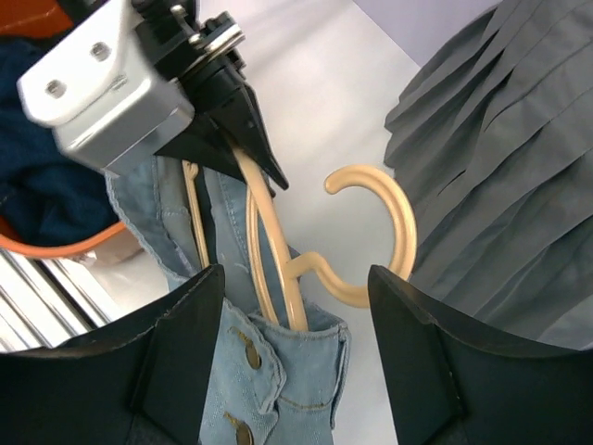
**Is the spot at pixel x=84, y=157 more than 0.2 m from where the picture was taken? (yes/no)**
no

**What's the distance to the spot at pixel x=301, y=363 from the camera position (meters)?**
0.199 m or so.

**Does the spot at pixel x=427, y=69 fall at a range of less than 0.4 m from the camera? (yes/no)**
no

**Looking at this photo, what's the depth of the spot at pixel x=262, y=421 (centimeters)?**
Close to 20.9 cm.

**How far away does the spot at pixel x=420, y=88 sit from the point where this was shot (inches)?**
That's 22.8 in.

